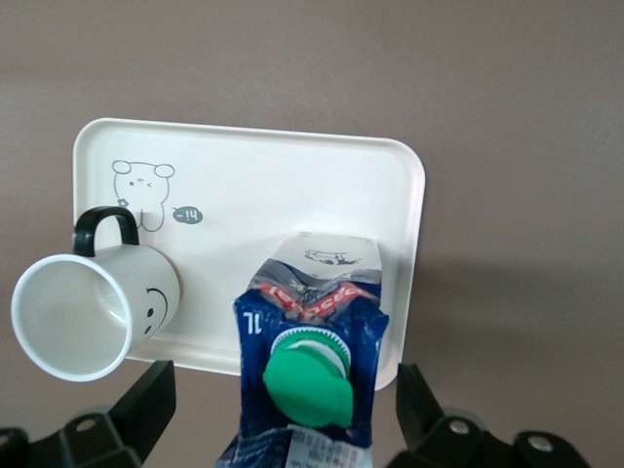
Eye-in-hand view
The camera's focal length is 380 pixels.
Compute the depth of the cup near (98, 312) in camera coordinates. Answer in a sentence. The cup near (98, 312) appears at a camera distance of 0.344 meters.
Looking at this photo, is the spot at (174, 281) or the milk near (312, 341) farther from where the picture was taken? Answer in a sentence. As for the spot at (174, 281) and the milk near (312, 341), the farther away is the spot at (174, 281).
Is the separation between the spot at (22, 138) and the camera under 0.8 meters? yes
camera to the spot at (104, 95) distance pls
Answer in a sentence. The photo places the spot at (104, 95) at a depth of 0.336 meters.
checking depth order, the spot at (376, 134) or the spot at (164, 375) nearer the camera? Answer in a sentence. The spot at (376, 134) and the spot at (164, 375) differ in depth, and the closer of them is the spot at (164, 375).
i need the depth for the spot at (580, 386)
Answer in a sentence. The distance between the lens and the spot at (580, 386) is 0.321 meters.
